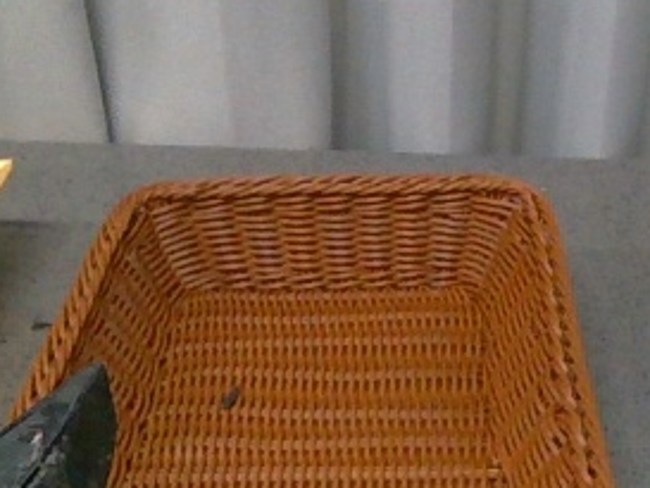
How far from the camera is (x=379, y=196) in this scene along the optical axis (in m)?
0.538

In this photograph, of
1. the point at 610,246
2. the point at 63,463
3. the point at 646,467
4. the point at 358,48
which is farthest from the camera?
the point at 358,48

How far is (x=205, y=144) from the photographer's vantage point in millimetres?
740

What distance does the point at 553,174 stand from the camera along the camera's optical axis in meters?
0.686

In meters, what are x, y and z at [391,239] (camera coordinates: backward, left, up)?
(-0.547, -0.039, 0.003)

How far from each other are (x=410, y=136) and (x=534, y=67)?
10.7cm

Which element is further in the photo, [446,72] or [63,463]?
[446,72]

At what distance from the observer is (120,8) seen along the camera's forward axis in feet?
2.267

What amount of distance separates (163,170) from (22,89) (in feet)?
0.401

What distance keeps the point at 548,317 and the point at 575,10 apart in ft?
0.974

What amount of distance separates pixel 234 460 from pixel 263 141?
0.330 metres

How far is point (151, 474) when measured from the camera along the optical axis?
0.445m

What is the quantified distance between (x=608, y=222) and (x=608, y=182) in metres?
0.055

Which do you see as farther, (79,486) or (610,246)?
(610,246)

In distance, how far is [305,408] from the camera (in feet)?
1.557

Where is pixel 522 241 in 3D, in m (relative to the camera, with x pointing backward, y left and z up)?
(-0.510, -0.108, 0.001)

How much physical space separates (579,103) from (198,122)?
0.288 m

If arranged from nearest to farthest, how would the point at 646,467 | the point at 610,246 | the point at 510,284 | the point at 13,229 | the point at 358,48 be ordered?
1. the point at 646,467
2. the point at 510,284
3. the point at 610,246
4. the point at 13,229
5. the point at 358,48

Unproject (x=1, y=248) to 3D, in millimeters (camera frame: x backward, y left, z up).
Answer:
(-632, 208, -2)

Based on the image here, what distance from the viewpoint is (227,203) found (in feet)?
1.798

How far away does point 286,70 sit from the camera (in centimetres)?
68.8

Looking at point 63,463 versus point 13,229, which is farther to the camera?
point 13,229

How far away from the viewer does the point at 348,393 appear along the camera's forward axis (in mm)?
479
